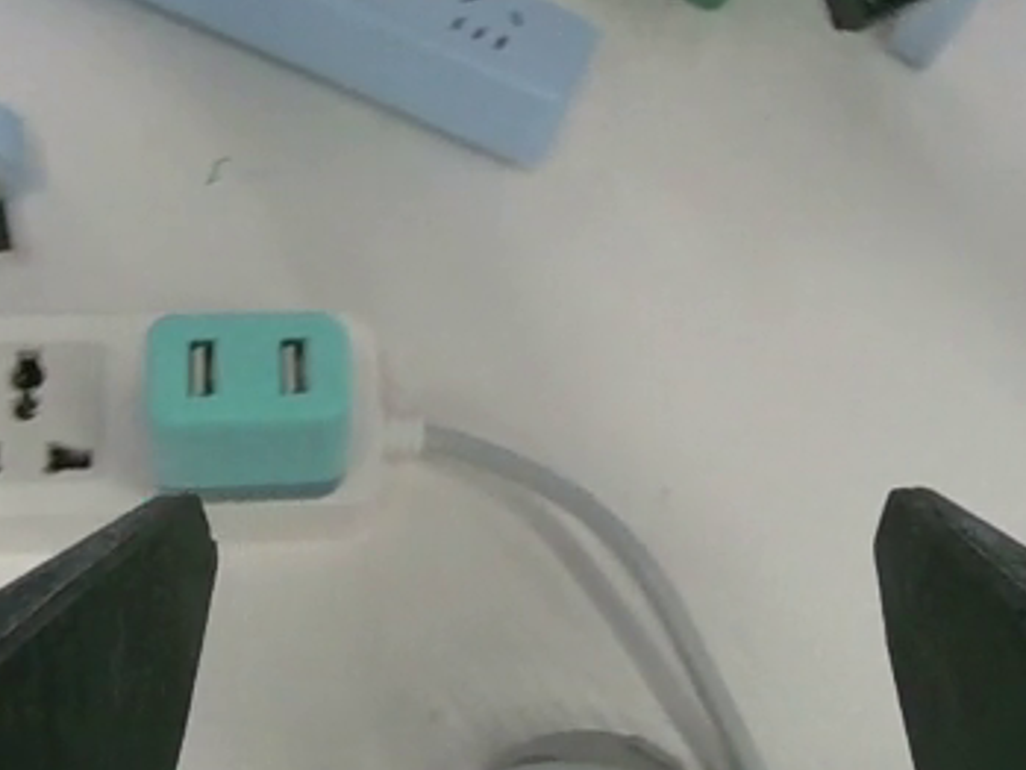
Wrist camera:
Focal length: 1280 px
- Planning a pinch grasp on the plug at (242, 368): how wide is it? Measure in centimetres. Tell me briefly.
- Side to side, the width of the plug at (242, 368) is about 3.9 centimetres.
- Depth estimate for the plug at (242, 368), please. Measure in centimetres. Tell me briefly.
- The plug at (242, 368) is at a depth of 25.2 centimetres.
